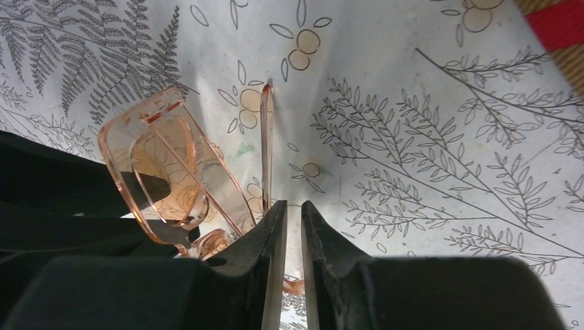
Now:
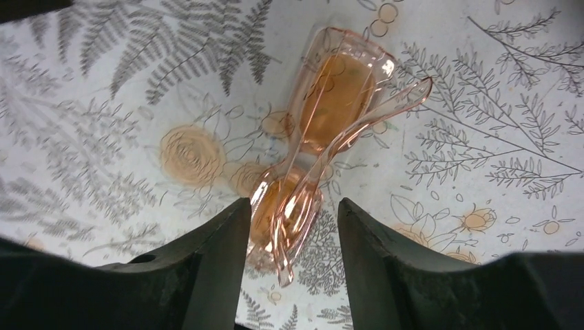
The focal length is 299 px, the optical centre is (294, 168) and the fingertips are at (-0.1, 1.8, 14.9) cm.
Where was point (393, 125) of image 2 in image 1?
[327, 170]
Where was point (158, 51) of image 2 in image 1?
[90, 75]
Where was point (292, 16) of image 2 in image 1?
[202, 44]
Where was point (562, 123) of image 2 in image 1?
[560, 195]
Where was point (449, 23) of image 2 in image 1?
[389, 56]
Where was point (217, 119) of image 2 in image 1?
[155, 144]
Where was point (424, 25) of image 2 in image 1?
[356, 58]
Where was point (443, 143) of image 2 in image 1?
[389, 196]
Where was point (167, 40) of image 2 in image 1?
[94, 65]
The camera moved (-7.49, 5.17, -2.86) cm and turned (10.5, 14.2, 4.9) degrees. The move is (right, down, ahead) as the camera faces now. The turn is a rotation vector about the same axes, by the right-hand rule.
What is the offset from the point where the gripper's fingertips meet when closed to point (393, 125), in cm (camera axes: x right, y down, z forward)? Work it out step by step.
Match in image 1: (327, 170)
Lens distortion: small
Without the rotation = (327, 170) rotated by (-10.5, -14.2, -4.9) degrees = (255, 226)
Parallax in x = 255 - 393 = -138 px
Pixels from centre = 255 - 294 = -39 px
Depth = (focal length * move right - pixels from centre * move ahead) / parallax = (299 * (-7.49) - (-39) * (-2.86)) / (-138) = (-2239.51 - 111.54) / (-138) = -2351.05 / (-138) = 17.0 cm
Right of the camera = (x - centre x) * depth / focal length = (393 - 294) * 17.0 / 299 = 5.6 cm
Down from the camera = (y - centre y) * depth / focal length = (125 - 168) * 17.0 / 299 = -2.4 cm
From the fingertips = (right, down, depth) - fingertips = (5.6, -2.4, 17.0) - (-0.1, 1.8, 14.9) = (5.7, -4.2, 2.1) cm
Between the fingers? no
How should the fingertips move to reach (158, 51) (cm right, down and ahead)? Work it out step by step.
Match in image 1: (90, 75)
Lens distortion: small
Without the rotation = (90, 75) rotated by (-10.5, -14.2, -4.9) degrees = (-39, 142)
Parallax in x = -39 - 158 = -197 px
Pixels from centre = -39 - 294 = -333 px
Depth = (focal length * move right - pixels from centre * move ahead) / parallax = (299 * (-7.49) - (-333) * (-2.86)) / (-197) = (-2239.51 - 952.38) / (-197) = -3191.89 / (-197) = 16.2 cm
Right of the camera = (x - centre x) * depth / focal length = (158 - 294) * 16.2 / 299 = -7.4 cm
Down from the camera = (y - centre y) * depth / focal length = (51 - 168) * 16.2 / 299 = -6.3 cm
From the fingertips = (right, down, depth) - fingertips = (-7.4, -6.3, 16.2) - (-0.1, 1.8, 14.9) = (-7.3, -8.1, 1.3) cm
Between the fingers? no
